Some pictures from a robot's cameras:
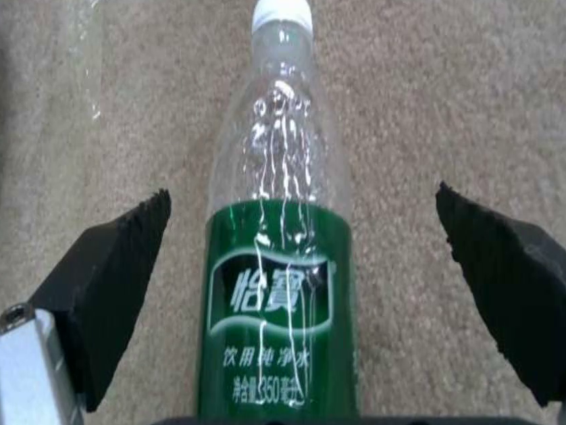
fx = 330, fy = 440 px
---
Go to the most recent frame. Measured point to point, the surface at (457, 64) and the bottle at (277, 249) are fourteen centimetres apart.
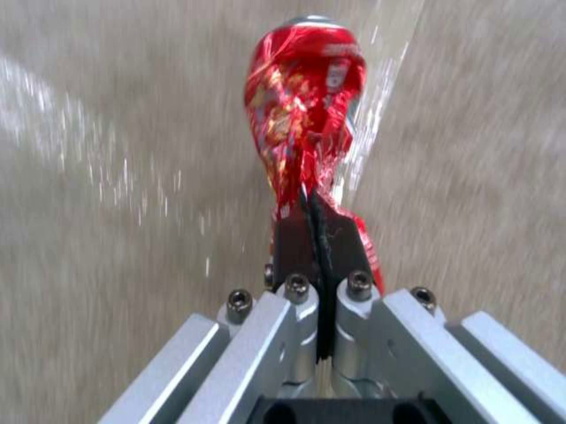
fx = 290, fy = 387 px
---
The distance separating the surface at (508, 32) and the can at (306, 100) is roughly twenty-six centimetres.
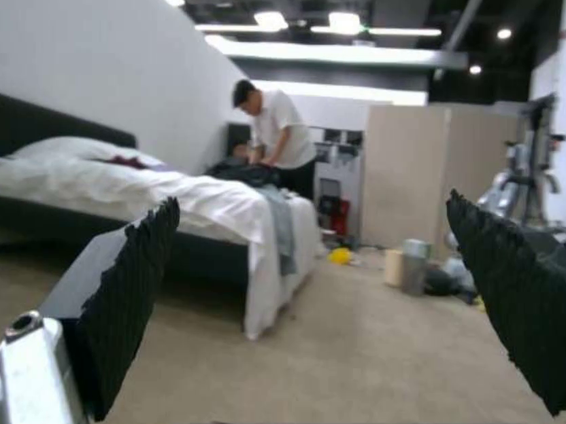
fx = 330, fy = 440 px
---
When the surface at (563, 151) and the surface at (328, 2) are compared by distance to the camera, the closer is the surface at (563, 151).
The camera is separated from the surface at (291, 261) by one hundred ninety-six centimetres.
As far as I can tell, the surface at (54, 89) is two hundred seventy-two centimetres from the camera.
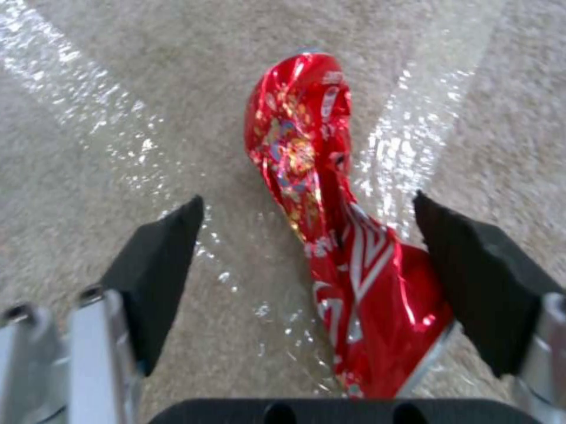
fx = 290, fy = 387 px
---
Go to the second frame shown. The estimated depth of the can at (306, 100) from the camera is fourteen centimetres.
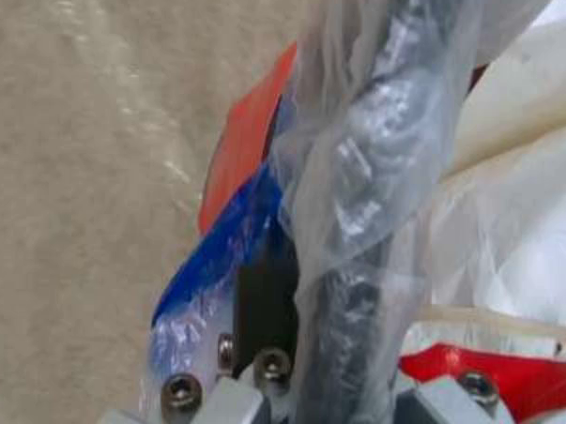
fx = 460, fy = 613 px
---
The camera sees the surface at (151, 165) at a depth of forty-six centimetres.
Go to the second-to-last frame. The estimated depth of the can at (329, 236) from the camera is thirteen centimetres.
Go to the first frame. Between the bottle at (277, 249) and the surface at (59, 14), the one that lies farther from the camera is the surface at (59, 14).
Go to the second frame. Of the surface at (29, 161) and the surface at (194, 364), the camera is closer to the surface at (194, 364).
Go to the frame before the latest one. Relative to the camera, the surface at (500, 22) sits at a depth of twenty centimetres.
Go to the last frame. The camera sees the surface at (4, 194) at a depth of forty centimetres.
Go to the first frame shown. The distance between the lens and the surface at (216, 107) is twenty-one centimetres.
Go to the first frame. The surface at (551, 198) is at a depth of fifteen centimetres.
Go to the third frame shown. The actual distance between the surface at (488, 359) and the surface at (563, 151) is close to two hundred seventy-nine centimetres.
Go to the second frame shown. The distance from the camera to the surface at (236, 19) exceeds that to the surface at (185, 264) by eleven centimetres.
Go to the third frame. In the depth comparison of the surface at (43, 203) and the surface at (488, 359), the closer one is the surface at (488, 359).
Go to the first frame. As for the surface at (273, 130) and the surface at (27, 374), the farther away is the surface at (273, 130).
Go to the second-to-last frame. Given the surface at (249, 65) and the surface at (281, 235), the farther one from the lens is the surface at (249, 65).
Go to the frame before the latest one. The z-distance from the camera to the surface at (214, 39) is twenty centimetres.
